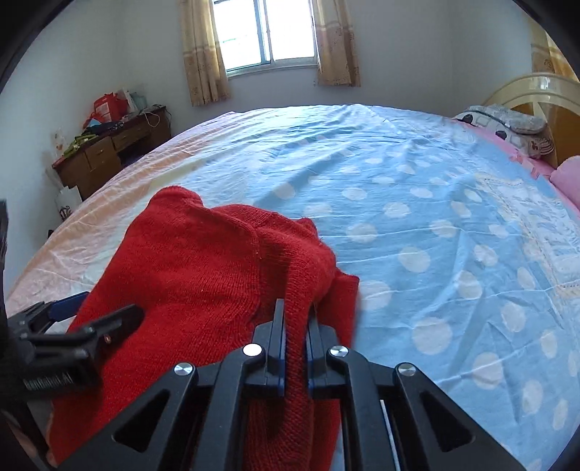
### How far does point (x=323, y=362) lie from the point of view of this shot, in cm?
Around 7.4cm.

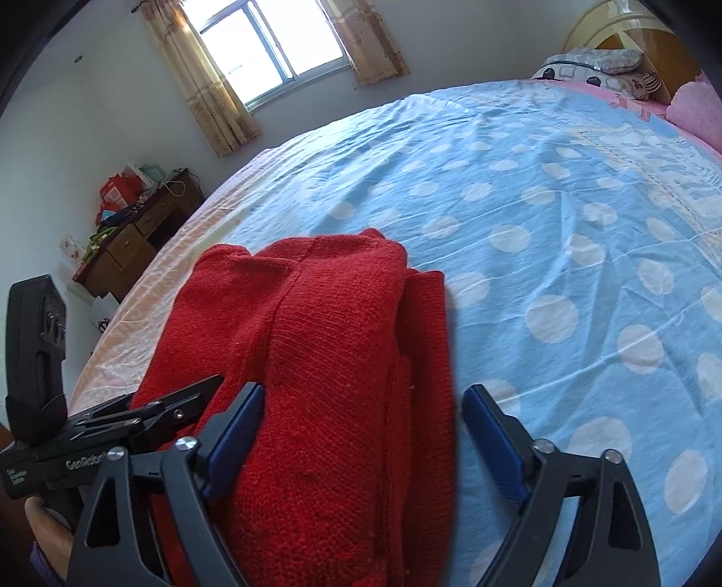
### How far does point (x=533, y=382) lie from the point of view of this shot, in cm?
Around 10.3cm.

